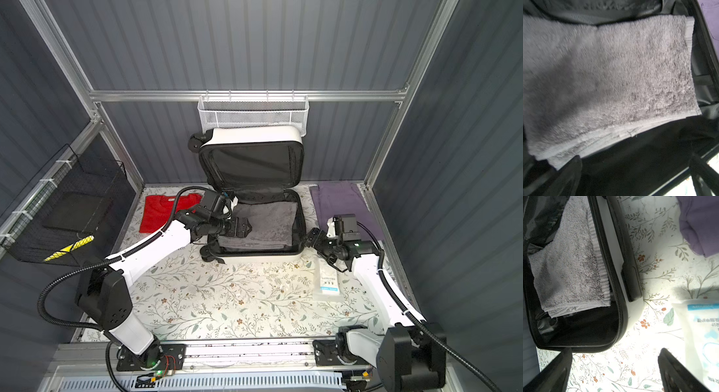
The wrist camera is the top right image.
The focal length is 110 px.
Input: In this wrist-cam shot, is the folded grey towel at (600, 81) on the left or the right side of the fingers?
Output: left
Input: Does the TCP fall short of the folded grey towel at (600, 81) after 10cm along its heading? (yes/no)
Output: yes
